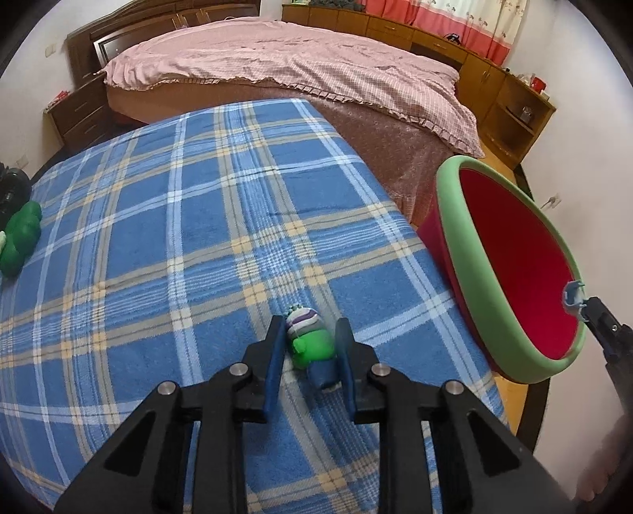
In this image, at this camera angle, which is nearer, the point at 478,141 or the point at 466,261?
the point at 466,261

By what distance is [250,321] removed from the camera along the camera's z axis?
0.422ft

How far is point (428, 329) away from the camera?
137 millimetres

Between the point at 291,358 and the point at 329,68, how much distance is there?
0.743 metres

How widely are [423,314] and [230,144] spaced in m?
0.224

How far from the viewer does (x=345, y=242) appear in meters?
0.164

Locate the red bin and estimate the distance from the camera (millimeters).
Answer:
[510, 261], 269 millimeters

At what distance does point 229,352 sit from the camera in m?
0.118

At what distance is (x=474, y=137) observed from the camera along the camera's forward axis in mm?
481

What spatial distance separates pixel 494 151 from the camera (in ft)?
5.204

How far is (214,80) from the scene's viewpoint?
594mm

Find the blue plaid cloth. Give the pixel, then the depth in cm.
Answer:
(166, 245), 14.6 cm

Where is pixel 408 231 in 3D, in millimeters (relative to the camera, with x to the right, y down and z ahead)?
(72, -23, 174)

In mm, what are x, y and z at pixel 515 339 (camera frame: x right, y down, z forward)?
(129, 50, 110)

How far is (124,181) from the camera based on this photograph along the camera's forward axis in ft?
0.570

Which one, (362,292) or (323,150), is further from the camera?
(323,150)

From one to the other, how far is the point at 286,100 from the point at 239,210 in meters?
0.211

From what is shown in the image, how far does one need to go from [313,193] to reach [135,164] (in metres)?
0.190

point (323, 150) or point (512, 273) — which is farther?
point (512, 273)
